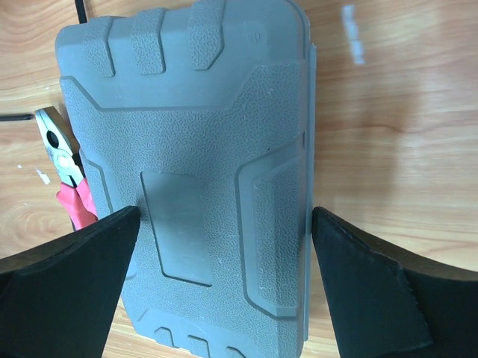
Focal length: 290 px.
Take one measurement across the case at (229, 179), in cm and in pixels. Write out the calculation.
Real size ≈ 11.3 cm
Edge pixels: (87, 179), (312, 179)
Size in the image = 312 − 87 = 225 px
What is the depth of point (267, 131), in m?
0.108
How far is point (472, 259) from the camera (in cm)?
14.9
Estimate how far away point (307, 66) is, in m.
0.103
